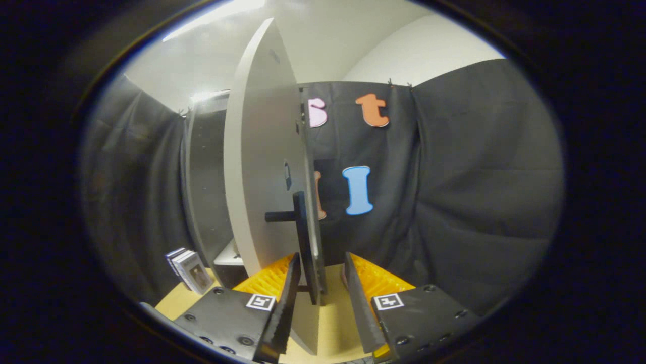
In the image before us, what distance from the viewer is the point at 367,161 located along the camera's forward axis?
920 mm

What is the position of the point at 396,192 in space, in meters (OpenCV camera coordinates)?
(0.413, 0.029, 0.931)

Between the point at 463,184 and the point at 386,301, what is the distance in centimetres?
87.8

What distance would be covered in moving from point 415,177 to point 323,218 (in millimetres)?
640

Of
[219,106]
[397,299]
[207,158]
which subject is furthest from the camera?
[207,158]

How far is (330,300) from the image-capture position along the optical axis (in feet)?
1.877

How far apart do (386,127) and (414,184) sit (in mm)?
441

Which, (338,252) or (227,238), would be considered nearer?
(227,238)

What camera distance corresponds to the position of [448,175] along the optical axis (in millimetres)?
726

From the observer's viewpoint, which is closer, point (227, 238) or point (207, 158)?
point (207, 158)

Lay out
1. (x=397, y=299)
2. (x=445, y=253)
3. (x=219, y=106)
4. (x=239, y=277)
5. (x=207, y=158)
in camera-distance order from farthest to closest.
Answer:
(x=445, y=253) → (x=239, y=277) → (x=207, y=158) → (x=219, y=106) → (x=397, y=299)

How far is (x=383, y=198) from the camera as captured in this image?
3.109 feet

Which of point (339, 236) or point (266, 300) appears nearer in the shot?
point (266, 300)

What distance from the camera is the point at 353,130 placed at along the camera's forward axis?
2.943 ft

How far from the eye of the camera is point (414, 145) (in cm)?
90.9

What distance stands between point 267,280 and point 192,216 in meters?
0.443

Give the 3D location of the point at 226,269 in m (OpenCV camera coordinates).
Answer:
(-0.385, 0.352, 0.473)

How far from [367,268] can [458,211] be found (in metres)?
0.858

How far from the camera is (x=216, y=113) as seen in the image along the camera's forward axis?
1.369 feet

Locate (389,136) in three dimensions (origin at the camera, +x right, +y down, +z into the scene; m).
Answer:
(0.377, -0.359, 0.907)

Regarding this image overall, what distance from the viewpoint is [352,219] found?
0.952 metres

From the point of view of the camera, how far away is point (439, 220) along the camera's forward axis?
0.794 metres

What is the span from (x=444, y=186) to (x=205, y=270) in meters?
1.418
